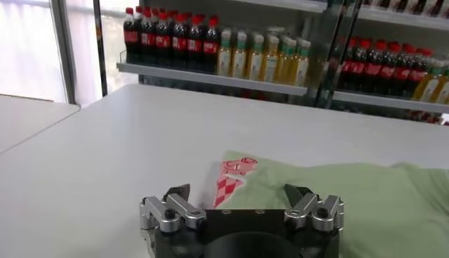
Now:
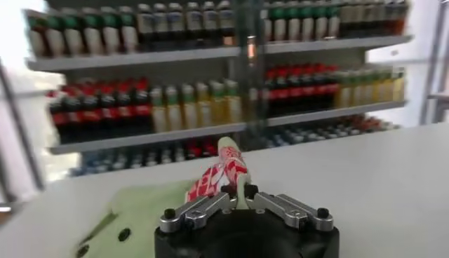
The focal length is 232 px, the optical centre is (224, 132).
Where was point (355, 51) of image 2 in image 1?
out of view
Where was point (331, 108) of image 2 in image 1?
[408, 98]
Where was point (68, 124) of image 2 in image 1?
[138, 44]
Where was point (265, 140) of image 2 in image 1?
hidden
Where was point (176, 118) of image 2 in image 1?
[240, 64]
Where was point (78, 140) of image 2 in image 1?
[143, 63]
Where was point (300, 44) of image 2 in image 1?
[399, 15]
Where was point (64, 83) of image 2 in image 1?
[141, 5]
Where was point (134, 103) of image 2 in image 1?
[203, 39]
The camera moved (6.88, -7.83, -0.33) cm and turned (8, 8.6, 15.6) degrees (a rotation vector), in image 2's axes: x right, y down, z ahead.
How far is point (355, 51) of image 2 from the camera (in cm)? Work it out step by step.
Same point in image 1: out of view, so can't triangulate
Depth ≈ 158.0 cm
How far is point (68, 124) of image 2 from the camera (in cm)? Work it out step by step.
Same point in image 1: (138, 44)
Lens distortion: small
Corrected for the turn = (138, 44) rotated by (-8, -8.6, -15.6) degrees = (83, 106)
Parallax in y = 106 - 124 = -18 px
Pixels from centre = 106 - 132 = -26 px
Depth = (focal length × move down - pixels from centre × move ahead) / parallax = (232 × (-7.83) - (-26) × (-0.33)) / (-18) = (-1816.56 - 8.58) / (-18) = -1825.14 / (-18) = 101.4 cm
